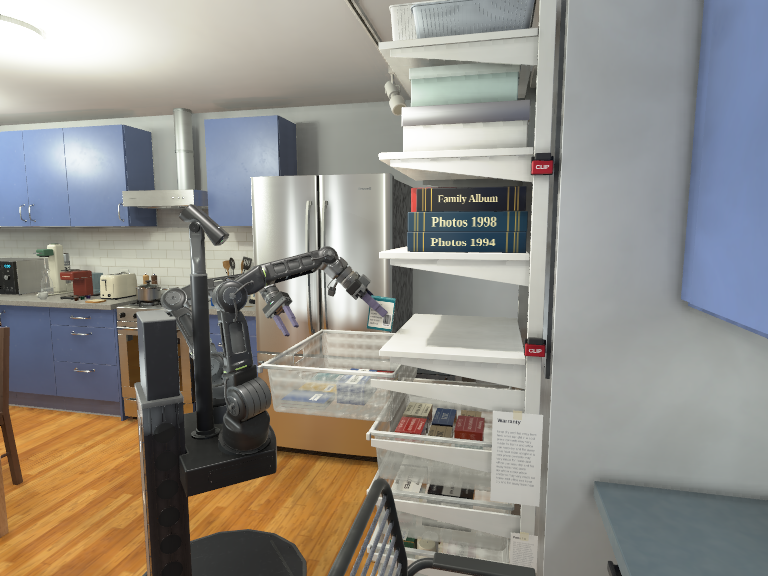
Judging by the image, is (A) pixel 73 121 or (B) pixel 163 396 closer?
(B) pixel 163 396

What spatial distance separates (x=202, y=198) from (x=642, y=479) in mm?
3243

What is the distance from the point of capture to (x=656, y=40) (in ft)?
3.715

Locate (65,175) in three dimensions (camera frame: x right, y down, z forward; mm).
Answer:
(-2533, -895, 3798)

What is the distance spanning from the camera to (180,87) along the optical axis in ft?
10.262

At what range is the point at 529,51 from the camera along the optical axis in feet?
4.004

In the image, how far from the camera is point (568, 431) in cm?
129.1

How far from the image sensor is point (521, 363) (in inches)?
51.78

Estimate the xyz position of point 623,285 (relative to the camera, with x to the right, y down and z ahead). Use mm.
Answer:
(609, -6, 1214)

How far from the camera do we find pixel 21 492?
2.670 metres

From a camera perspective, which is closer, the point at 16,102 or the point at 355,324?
the point at 355,324

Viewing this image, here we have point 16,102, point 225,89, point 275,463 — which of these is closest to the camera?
point 275,463

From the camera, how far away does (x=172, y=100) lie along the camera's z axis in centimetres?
344.7

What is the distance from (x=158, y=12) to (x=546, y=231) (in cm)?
189.8

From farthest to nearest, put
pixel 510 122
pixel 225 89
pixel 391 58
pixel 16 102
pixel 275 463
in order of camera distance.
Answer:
pixel 16 102 > pixel 225 89 > pixel 275 463 > pixel 391 58 > pixel 510 122

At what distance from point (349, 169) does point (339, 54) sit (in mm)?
1120

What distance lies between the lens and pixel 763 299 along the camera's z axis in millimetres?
810

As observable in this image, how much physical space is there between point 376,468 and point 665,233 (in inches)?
89.57

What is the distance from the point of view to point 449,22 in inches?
50.38

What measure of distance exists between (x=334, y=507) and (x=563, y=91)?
2.235 m

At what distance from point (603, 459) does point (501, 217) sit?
2.313 feet

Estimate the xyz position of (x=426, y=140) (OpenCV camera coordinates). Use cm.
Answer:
(11.8, -41.0, 132.7)
